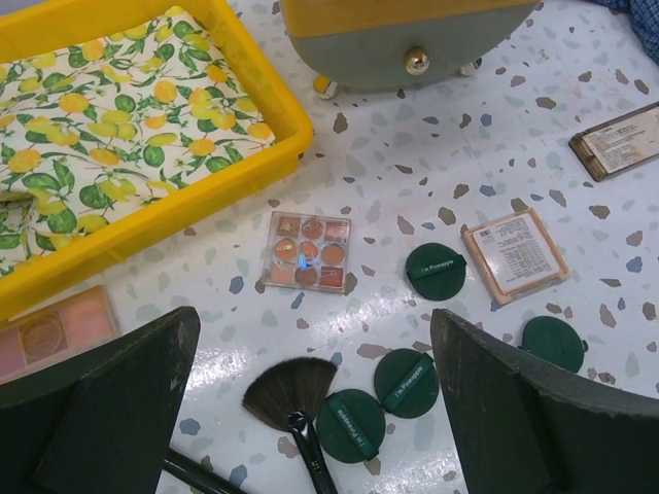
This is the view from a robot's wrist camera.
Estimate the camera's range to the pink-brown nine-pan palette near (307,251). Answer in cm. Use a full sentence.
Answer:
The estimated depth of the pink-brown nine-pan palette near (307,251) from the camera is 34.5 centimeters.
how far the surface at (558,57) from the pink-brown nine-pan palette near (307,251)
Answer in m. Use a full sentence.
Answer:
The pink-brown nine-pan palette near (307,251) lies at a distance from the surface at (558,57) of about 0.358 meters.
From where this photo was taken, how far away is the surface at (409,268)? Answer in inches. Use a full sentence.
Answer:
The distance from the camera to the surface at (409,268) is 13.5 inches.
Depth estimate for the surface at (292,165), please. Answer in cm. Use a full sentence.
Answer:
From where the picture was taken, the surface at (292,165) is about 36.5 centimeters away.
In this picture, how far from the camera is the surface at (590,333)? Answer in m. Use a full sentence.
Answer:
The camera sees the surface at (590,333) at a depth of 0.337 meters.
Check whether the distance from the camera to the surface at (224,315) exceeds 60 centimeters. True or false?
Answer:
False.
